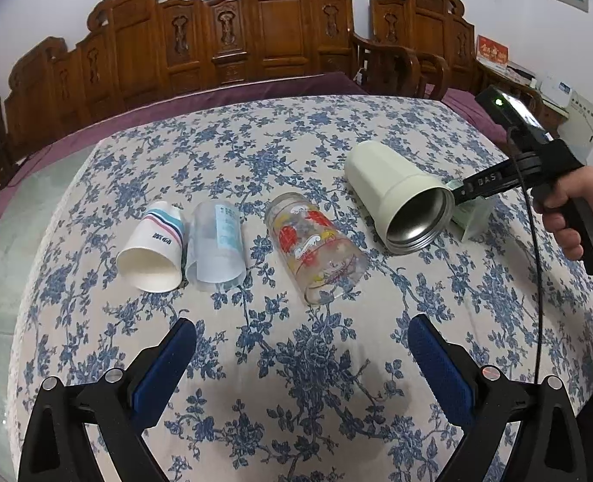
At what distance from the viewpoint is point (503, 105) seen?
0.169 m

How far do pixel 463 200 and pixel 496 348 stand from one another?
172 mm

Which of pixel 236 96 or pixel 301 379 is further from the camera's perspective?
pixel 236 96

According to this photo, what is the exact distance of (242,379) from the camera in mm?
201

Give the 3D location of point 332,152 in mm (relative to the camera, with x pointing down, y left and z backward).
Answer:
(-146, -60, -417)

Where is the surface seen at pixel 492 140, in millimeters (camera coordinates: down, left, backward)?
(-408, -779, -784)

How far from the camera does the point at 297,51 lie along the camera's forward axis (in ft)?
3.285

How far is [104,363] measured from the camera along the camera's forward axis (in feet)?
0.653

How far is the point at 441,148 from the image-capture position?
0.445m

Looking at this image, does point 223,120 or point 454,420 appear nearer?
point 454,420

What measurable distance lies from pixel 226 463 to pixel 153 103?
1315 mm

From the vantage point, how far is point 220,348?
22.0 centimetres

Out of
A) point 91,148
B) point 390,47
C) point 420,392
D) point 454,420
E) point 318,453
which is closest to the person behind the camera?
point 454,420

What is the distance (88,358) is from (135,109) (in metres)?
1.199

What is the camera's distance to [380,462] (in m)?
0.149

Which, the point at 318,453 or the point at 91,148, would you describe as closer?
the point at 318,453

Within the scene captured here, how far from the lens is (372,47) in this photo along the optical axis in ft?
2.651

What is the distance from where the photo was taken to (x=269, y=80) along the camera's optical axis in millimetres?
1034

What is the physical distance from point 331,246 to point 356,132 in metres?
0.337

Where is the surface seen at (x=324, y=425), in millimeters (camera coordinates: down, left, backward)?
(150, -22, -175)

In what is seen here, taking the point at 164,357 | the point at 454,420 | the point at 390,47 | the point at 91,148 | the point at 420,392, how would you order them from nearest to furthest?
1. the point at 454,420
2. the point at 164,357
3. the point at 420,392
4. the point at 91,148
5. the point at 390,47

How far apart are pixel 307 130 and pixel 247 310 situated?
36.3 cm

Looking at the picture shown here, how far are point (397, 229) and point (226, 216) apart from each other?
18.8cm
